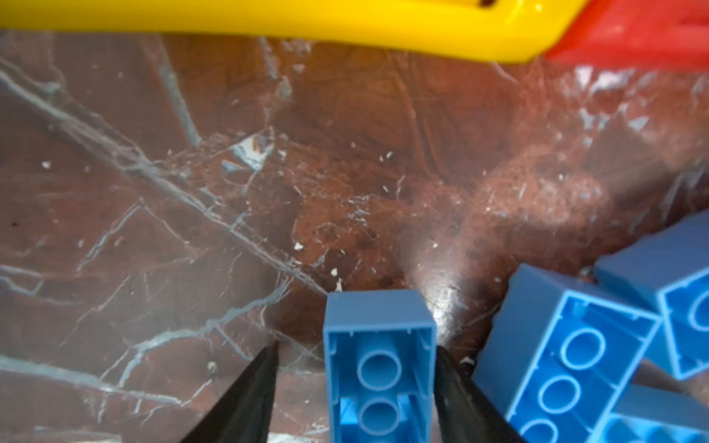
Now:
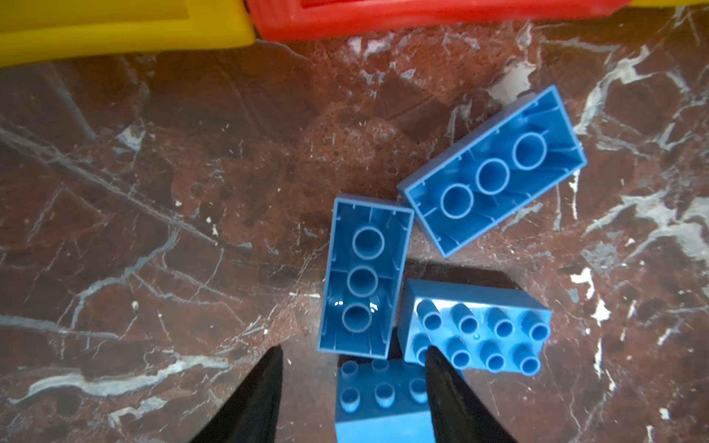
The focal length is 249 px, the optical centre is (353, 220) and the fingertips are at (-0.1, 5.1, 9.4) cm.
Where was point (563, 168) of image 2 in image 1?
out of view
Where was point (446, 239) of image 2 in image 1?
[684, 356]
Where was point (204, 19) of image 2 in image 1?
[522, 17]
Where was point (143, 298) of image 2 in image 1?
[224, 358]
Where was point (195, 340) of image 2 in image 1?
[282, 415]
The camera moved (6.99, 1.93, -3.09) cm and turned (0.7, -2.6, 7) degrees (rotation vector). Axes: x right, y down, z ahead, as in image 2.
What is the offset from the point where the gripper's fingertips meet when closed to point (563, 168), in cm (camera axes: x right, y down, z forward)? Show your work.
In image 1: out of view, so can't triangulate
Depth by eye ≈ 9.7 cm
Right of the camera = (x - centre x) · depth / focal length = (563 - 353) · 9.7 / 249 = 8.2 cm
Down from the camera = (y - centre y) · depth / focal length = (168 - 220) · 9.7 / 249 = -2.0 cm
From the fingertips = (right, down, depth) - fingertips = (8.2, -2.0, 9.7) - (-0.1, 5.1, 9.4) = (8.3, -7.1, 0.3) cm
Between the fingers? no
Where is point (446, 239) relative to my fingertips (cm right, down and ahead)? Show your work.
In image 1: (684, 356)
Lens distortion: small
Corrected for the turn = (684, 356) rotated by (-0.7, 2.6, -7) degrees = (735, 324)
Shift in x = 735 - 446 = 289 px
Pixels from centre = 735 - 353 = 382 px
Depth = (focal length · move right - pixels from centre · move ahead) / shift = (249 · 6.99 - 382 · (-3.09)) / 289 = (1740.51 - (-1180.38)) / 289 = 2920.89 / 289 = 10.1 cm
Right of the camera = (x - centre x) · depth / focal length = (446 - 353) · 10.1 / 249 = 3.8 cm
Down from the camera = (y - centre y) · depth / focal length = (239 - 220) · 10.1 / 249 = 0.8 cm
From the fingertips = (right, down, depth) - fingertips = (3.8, 0.8, 10.1) - (-0.1, 5.1, 9.4) = (3.9, -4.3, 0.7) cm
Between the fingers? no
